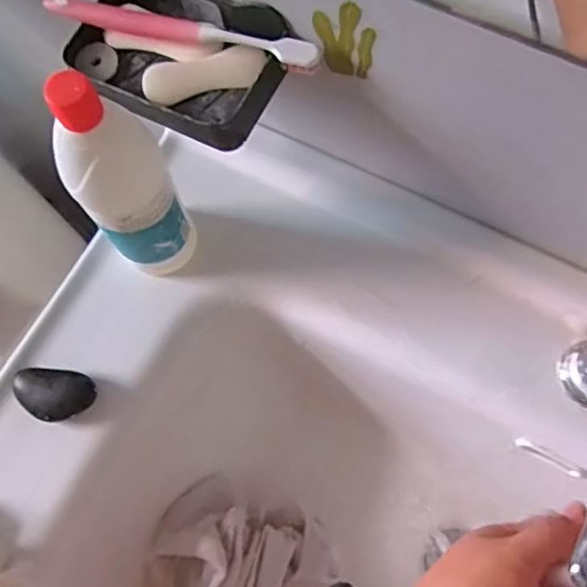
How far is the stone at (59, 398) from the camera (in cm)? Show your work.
Endpoints: (12, 389), (96, 396)
True size: about 6.4 cm
Apparent size = sqrt((96 - 12)^2 + (396 - 389)^2) = 84 px
Focal length: about 590 px
Depth = focal length * true size / apparent size = 590 * 6.4 / 84 = 45.0 cm
